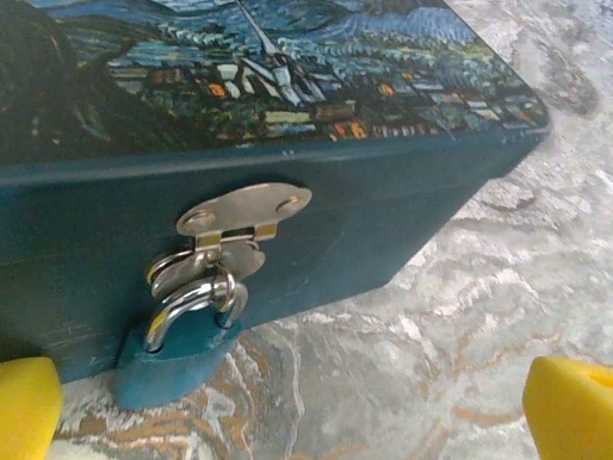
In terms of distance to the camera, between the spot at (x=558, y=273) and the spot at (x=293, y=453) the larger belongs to the spot at (x=558, y=273).
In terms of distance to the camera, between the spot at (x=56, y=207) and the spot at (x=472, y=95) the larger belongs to the spot at (x=472, y=95).
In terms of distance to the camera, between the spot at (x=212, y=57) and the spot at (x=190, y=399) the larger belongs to the spot at (x=190, y=399).
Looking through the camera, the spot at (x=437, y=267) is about 178 millimeters away.
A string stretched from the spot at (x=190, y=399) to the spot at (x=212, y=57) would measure 82 millimeters.
